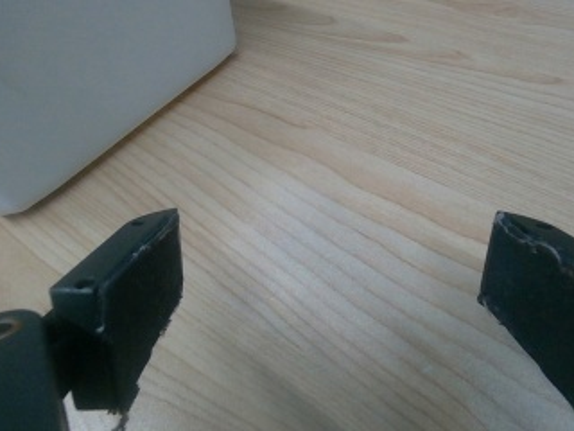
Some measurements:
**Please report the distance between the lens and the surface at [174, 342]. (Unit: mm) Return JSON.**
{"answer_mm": 127}

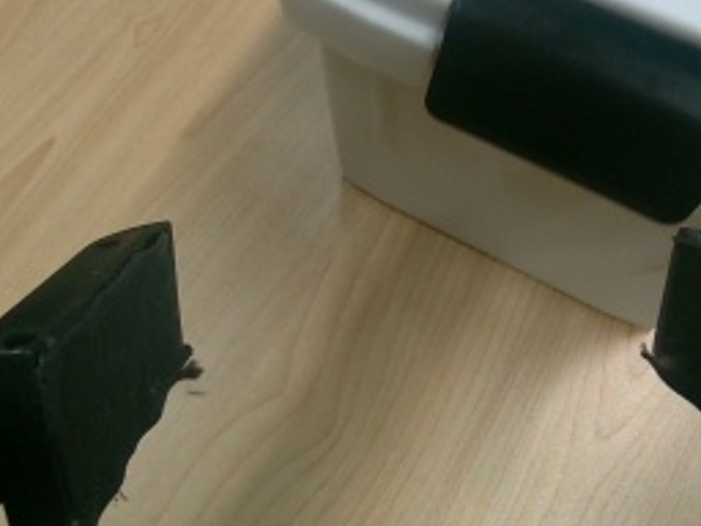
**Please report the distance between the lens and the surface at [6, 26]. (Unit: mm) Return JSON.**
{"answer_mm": 310}

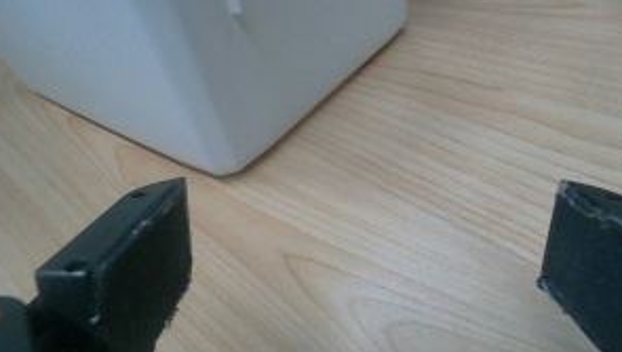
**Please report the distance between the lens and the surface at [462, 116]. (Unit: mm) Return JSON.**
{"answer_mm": 205}

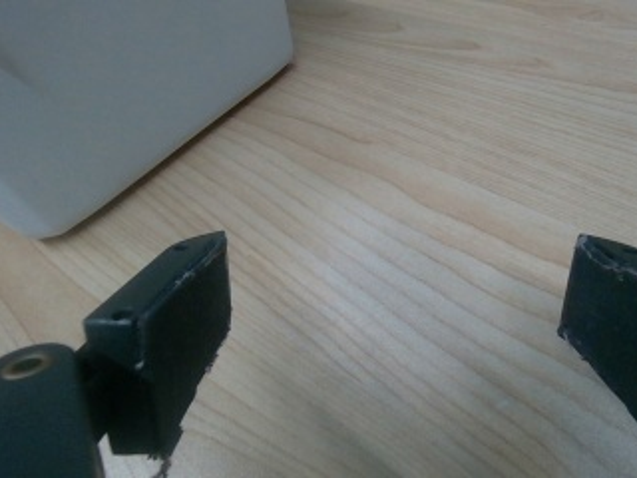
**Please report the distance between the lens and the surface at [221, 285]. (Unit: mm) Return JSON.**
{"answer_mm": 92}

